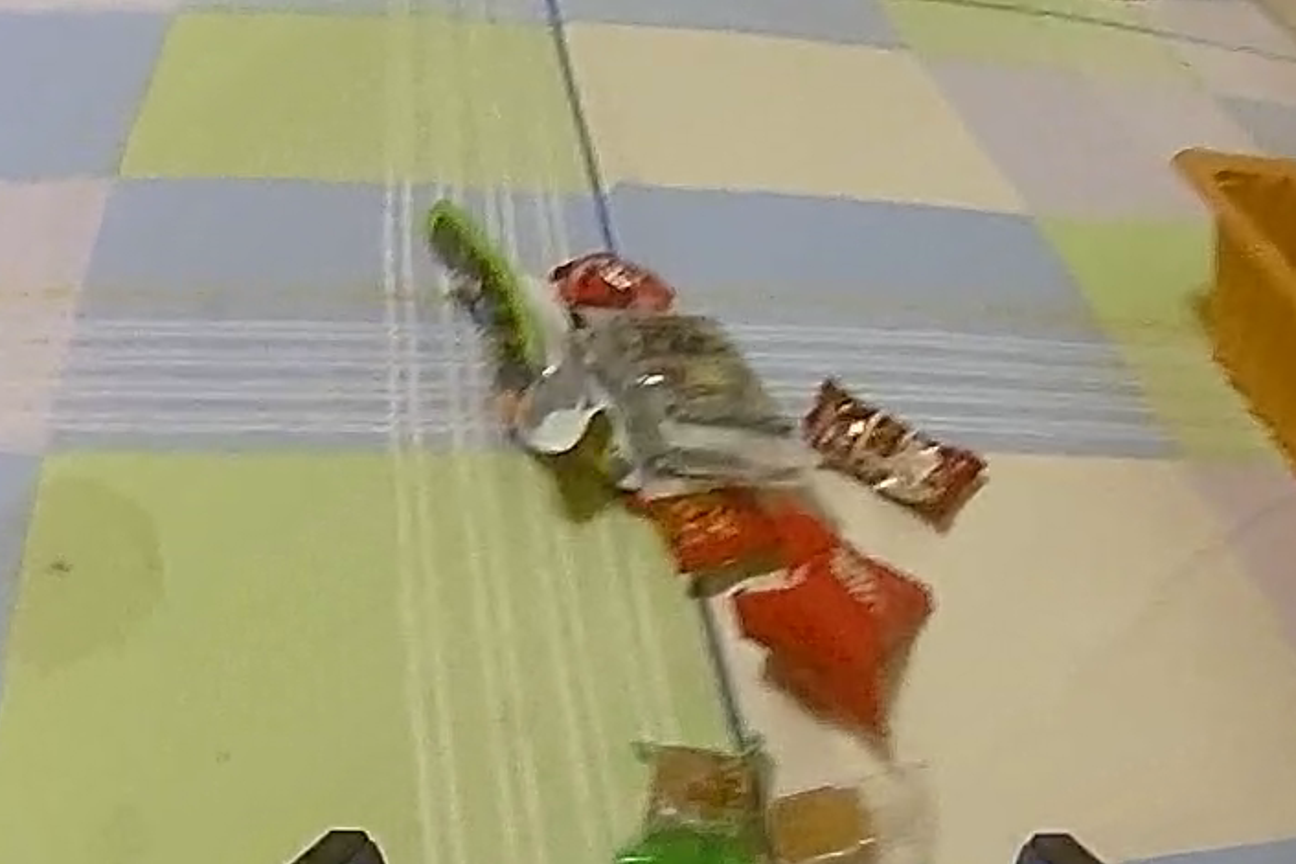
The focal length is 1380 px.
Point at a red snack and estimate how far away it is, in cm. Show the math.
Position in the image: (837, 625)
Endpoints: (794, 695), (861, 556)
Size in the image = √((861 − 794)² + (695 − 556)²) = 154 px
Real size ≈ 3.7 cm
Depth = focal length × real size / size in the image = 1380 × 3.7 / 154 = 33.2 cm
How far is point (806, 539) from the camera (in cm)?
34.8
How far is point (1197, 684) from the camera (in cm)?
35.9
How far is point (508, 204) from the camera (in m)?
0.476
